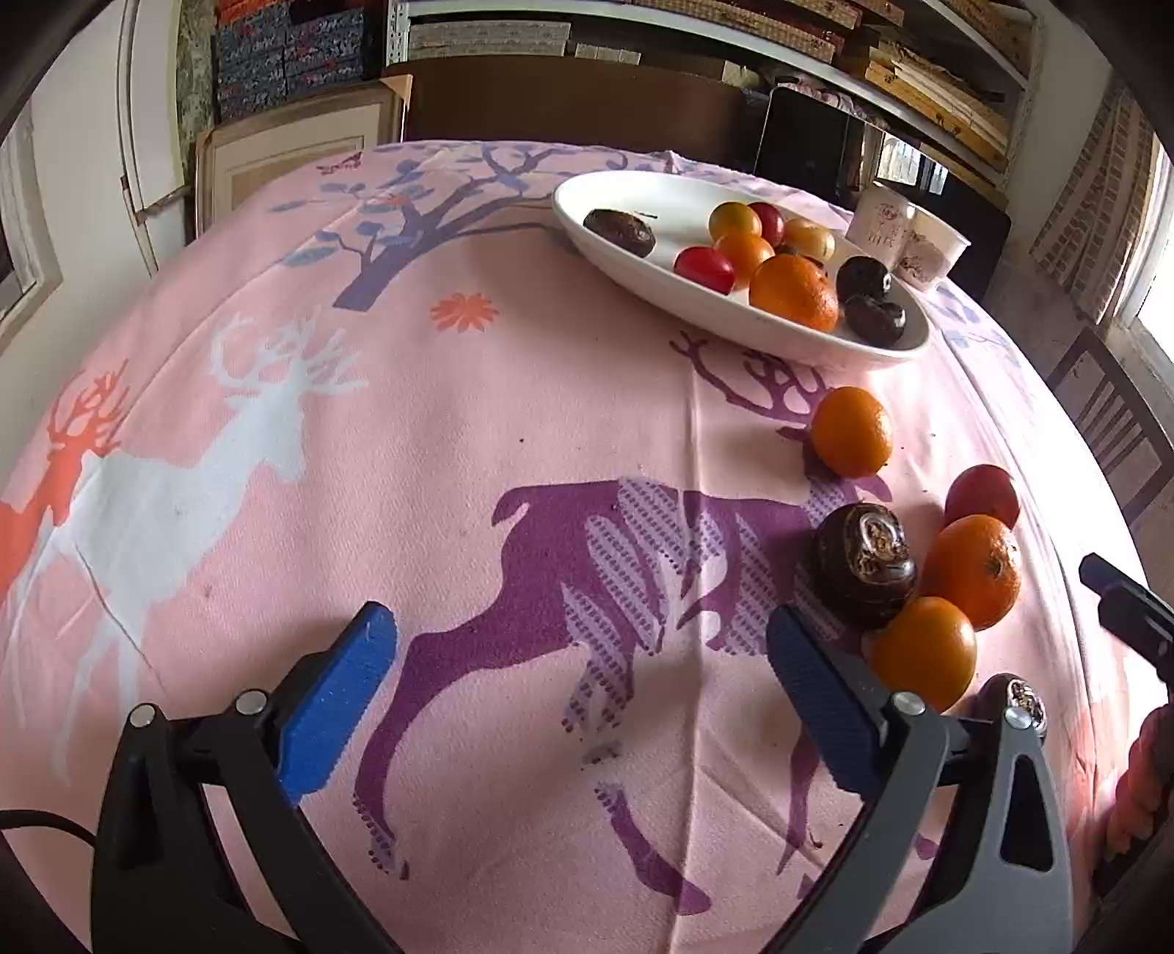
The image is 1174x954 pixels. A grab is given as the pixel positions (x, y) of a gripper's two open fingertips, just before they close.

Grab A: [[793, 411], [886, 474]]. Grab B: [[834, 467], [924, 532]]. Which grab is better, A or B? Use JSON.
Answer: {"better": "A", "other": "finger_hits_object"}

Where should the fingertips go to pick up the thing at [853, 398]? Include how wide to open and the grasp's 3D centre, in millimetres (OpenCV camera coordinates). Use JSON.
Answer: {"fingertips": [[788, 410], [888, 490]], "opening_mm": 55, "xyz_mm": [106, -14, 163]}

